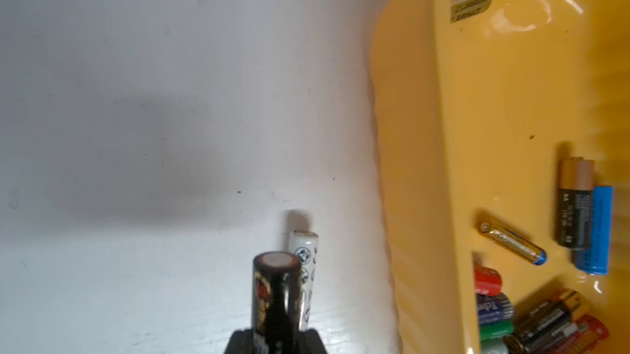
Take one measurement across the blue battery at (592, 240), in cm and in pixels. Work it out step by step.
Real span ~ 4.8 cm
Opposite edges: (590, 274), (596, 186)
Span in pixels = sqrt((596 - 590)**2 + (274 - 186)**2) = 88 px
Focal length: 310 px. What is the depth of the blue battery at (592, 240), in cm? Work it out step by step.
Distance = focal length * real span / span in pixels = 310 * 4.8 / 88 = 16.9 cm
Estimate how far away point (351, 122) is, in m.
0.16
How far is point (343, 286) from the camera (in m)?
0.16
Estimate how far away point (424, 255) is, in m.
0.12
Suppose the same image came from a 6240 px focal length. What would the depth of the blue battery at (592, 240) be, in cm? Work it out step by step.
Distance = focal length * real span / span in pixels = 6240 * 4.8 / 88 = 340.4 cm
